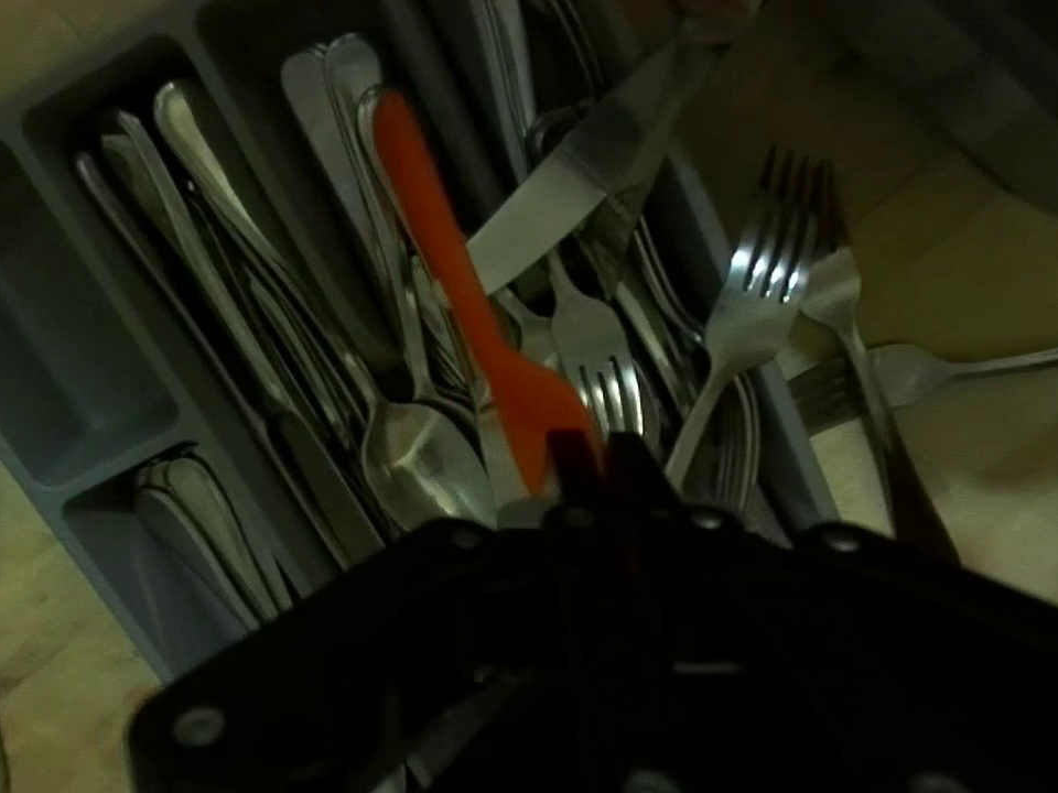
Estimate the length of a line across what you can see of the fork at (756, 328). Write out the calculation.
True size ≈ 2.6 cm
Endpoints: (711, 313), (785, 339)
Size in pixels = √((785 − 711)² + (339 − 313)²) = 78 px
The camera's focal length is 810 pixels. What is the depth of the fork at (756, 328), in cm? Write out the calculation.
Depth = focal length × true size ÷ size in pixels = 810 × 2.6 ÷ 78 = 27.0 cm
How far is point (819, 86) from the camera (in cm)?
29.1
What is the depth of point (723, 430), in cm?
30.0
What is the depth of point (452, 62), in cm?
28.4
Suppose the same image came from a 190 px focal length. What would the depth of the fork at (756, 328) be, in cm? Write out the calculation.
Depth = focal length × true size ÷ size in pixels = 190 × 2.6 ÷ 78 = 6.3 cm
